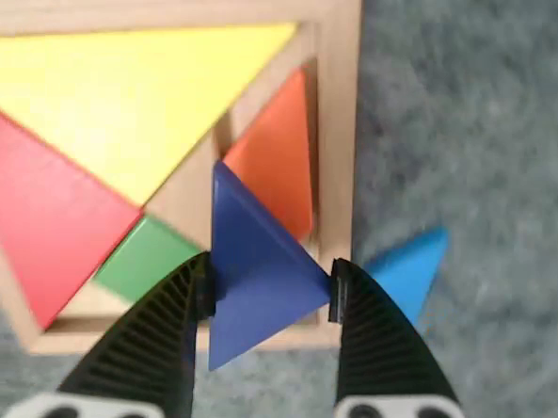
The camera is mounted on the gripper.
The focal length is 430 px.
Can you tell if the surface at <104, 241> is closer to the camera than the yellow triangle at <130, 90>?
No.
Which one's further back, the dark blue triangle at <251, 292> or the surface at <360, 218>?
My answer is the surface at <360, 218>.
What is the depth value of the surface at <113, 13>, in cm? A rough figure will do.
11 centimeters from the camera.
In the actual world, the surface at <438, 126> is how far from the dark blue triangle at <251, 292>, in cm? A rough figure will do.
Roughly 7 centimeters.
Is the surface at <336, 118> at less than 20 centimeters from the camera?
Yes.
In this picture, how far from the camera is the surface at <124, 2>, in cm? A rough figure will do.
Somewhere near 10 centimeters.
